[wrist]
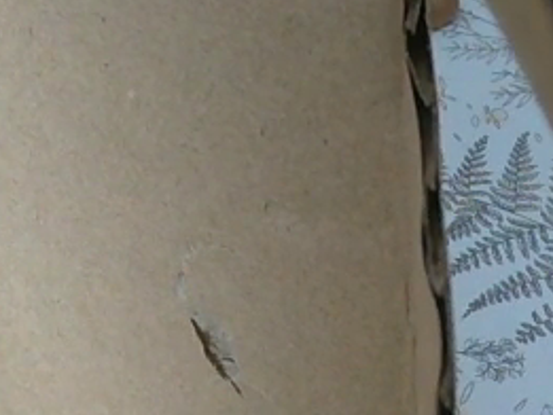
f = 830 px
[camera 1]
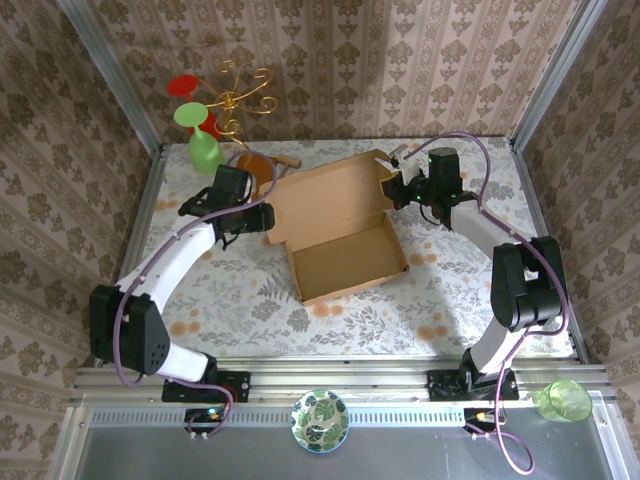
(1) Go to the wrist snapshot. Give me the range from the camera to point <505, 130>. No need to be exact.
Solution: ~35 cm.
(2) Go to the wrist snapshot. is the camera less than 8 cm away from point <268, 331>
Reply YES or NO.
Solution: NO.
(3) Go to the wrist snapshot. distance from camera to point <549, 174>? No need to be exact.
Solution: ~33 cm.
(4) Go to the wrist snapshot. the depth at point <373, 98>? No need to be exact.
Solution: ~8 cm.
